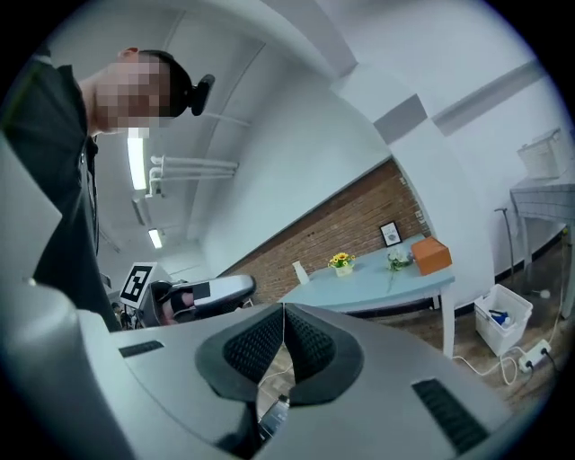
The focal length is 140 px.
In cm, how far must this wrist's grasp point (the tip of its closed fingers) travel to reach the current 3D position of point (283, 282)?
217.3

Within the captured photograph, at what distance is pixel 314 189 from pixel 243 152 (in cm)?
145.0

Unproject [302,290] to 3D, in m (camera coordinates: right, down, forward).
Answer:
(0.153, 0.478, 1.172)

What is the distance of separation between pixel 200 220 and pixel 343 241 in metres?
3.865

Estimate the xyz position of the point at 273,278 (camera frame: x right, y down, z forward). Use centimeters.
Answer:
(-20.2, 71.0, 231.2)

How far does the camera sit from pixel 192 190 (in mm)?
2520

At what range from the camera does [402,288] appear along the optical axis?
452mm

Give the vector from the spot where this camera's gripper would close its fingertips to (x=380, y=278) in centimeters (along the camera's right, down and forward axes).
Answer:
(54.0, 17.6, 55.3)

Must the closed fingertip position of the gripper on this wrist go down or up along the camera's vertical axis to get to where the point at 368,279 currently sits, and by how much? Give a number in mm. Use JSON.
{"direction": "down", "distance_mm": 201}

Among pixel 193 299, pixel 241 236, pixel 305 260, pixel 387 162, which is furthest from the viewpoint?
pixel 241 236

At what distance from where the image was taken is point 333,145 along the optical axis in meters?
1.095

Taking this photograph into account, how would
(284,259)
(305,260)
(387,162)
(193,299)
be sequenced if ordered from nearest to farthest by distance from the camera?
(193,299) < (387,162) < (305,260) < (284,259)

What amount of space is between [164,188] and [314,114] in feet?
8.848

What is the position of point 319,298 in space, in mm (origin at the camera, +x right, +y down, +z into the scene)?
(223, 402, 835)

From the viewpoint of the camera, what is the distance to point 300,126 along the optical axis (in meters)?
1.246

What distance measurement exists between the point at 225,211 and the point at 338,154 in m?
2.407

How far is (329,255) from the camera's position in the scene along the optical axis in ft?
5.014

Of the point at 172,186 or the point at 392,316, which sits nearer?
the point at 392,316

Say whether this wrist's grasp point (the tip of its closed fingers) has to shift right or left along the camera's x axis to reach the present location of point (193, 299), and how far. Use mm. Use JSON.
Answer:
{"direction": "left", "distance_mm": 102}

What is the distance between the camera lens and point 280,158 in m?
1.521

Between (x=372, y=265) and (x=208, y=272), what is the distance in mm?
5025

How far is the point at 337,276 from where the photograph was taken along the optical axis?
107.8 centimetres

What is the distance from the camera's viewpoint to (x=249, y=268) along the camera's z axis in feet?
9.145

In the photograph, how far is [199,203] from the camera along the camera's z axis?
2949 millimetres

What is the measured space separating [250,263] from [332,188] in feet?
7.070

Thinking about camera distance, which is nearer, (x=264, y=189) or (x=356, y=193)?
(x=356, y=193)

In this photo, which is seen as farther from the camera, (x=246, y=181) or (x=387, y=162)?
(x=246, y=181)
